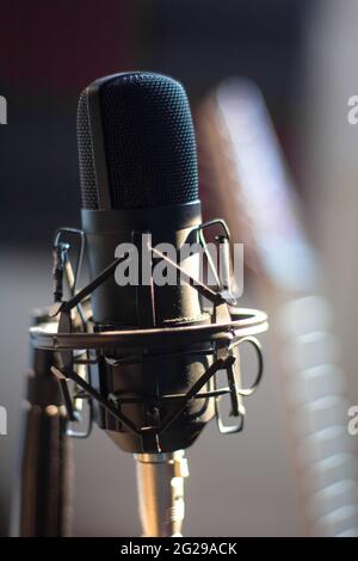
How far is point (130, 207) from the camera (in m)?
0.586
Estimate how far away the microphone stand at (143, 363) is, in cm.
58.5
